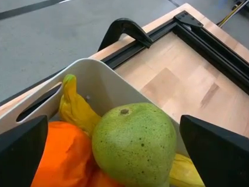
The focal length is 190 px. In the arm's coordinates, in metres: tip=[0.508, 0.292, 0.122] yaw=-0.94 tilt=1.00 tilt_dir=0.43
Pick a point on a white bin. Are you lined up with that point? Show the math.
White bin: at (102, 75)
Spot straight below the gripper: (85, 157)
Error right in the image ~ 0.013 m
Error up in the image ~ 0.086 m
Image right, in the arm's axes = (cos(yaw), sin(yaw)) = (cos(-0.94), sin(-0.94)) = (0.590, -0.808)
Image up, in the arm's axes = (-sin(yaw), cos(yaw)) = (0.808, 0.590)
Move = error right * image right + error up * image up = 0.013 * (0.590, -0.808) + 0.086 * (0.808, 0.590) = (0.077, 0.040) m
Target = tip + move = (0.508, 0.292) + (0.077, 0.040) = (0.585, 0.332) m
Length of the move = sqrt(0.077**2 + 0.040**2) = 0.087 m
Lined up (within 0.02 m)? 0.087 >= 0.02, so no
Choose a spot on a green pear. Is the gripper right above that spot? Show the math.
Green pear: at (134, 137)
Spot straight below the gripper: (85, 157)
Error right in the image ~ 0.029 m
Error up in the image ~ 0.006 m
Image right, in the arm's axes = (cos(yaw), sin(yaw)) = (cos(-0.94), sin(-0.94)) = (0.590, -0.808)
Image up, in the arm's axes = (-sin(yaw), cos(yaw)) = (0.808, 0.590)
Move = error right * image right + error up * image up = 0.029 * (0.590, -0.808) + 0.006 * (0.808, 0.590) = (0.022, -0.020) m
Target = tip + move = (0.508, 0.292) + (0.022, -0.020) = (0.530, 0.272) m
Length of the move = sqrt(0.022**2 + (-0.020)**2) = 0.030 m
Lined up (within 0.02 m)? 0.030 >= 0.02, so no
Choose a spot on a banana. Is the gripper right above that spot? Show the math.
Banana: at (76, 107)
Spot straight below the gripper: (85, 157)
Error right in the image ~ -0.011 m
Error up in the image ~ 0.050 m
Image right, in the arm's axes = (cos(yaw), sin(yaw)) = (cos(-0.94), sin(-0.94)) = (0.590, -0.808)
Image up, in the arm's axes = (-sin(yaw), cos(yaw)) = (0.808, 0.590)
Move = error right * image right + error up * image up = -0.011 * (0.590, -0.808) + 0.050 * (0.808, 0.590) = (0.034, 0.038) m
Target = tip + move = (0.508, 0.292) + (0.034, 0.038) = (0.542, 0.330) m
Length of the move = sqrt(0.034**2 + 0.038**2) = 0.051 m
Lined up (within 0.02 m)? 0.051 >= 0.02, so no
